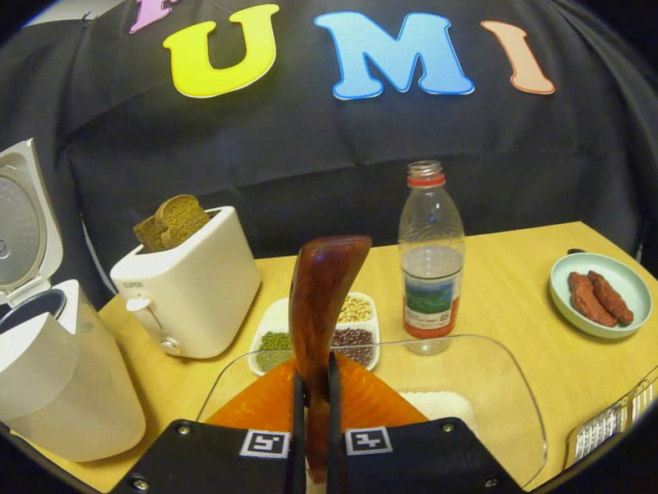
**Question:** From the camera's point of view, which is nearer: pixel (330, 187) or pixel (367, 345)?
**Answer:** Pixel (367, 345).

**Question:** Can you see whether pixel (251, 310) or pixel (341, 201) is farther from the camera?
**Answer:** Pixel (341, 201).

**Question:** From pixel (367, 345), how far is pixel (330, 187) (metres)?
**Answer:** 0.42 metres.

**Question:** From pixel (109, 310), how far is pixel (403, 116) (metres)?
**Answer:** 0.84 metres.

**Question:** Kindly provide the distance between pixel (251, 310) and pixel (341, 201). (Unit: metres)
**Answer:** 0.35 metres.

